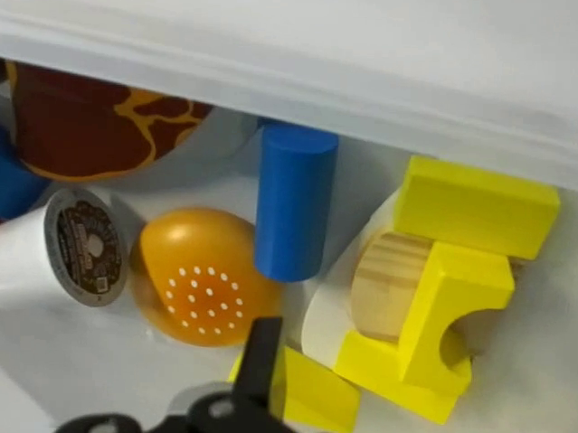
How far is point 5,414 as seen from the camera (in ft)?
1.248

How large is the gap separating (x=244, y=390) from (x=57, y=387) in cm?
27.5

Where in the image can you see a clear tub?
[347, 108]

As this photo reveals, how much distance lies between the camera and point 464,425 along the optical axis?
34.2 cm

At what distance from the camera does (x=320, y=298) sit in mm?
307

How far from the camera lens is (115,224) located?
0.301 m

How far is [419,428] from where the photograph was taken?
347 mm

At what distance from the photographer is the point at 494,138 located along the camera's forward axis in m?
0.256

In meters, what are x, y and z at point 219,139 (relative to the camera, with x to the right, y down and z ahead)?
(-0.028, -0.031, 0.273)

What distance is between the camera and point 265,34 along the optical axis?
9.99 inches

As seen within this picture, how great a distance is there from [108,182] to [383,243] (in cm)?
12.2

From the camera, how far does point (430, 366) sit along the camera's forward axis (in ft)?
0.905

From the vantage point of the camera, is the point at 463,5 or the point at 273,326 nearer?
the point at 273,326

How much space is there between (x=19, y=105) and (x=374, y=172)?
13.9 cm

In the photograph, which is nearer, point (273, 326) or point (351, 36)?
point (273, 326)

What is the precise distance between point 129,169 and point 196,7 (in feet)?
0.216

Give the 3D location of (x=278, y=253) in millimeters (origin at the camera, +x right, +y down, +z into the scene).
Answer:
(-4, 15, 265)

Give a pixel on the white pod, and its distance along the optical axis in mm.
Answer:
[30, 257], 264 mm

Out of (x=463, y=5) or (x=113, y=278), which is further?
(x=113, y=278)
